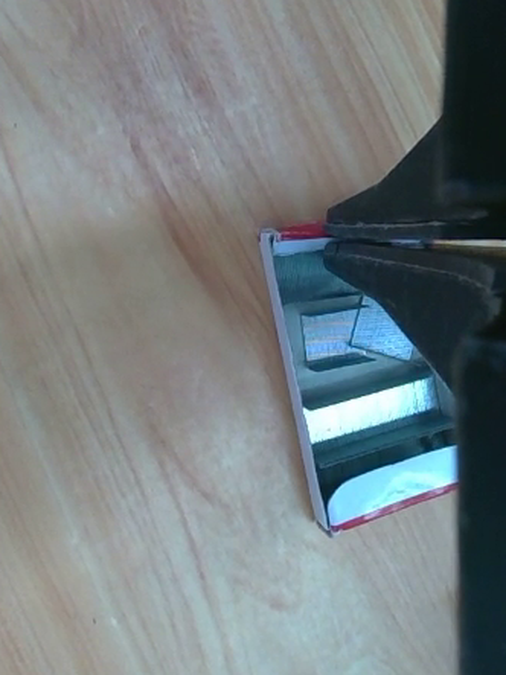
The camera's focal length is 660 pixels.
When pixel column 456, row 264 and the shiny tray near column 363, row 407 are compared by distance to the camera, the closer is pixel column 456, row 264.
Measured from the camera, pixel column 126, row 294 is 139 millimeters away.
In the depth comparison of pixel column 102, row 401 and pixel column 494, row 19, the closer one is pixel column 494, row 19.
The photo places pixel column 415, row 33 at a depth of 151 millimeters.
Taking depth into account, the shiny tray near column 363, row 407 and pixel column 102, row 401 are 58 millimeters apart.
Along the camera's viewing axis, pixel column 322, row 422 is 152 millimeters out.
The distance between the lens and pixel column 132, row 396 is 142 millimeters.
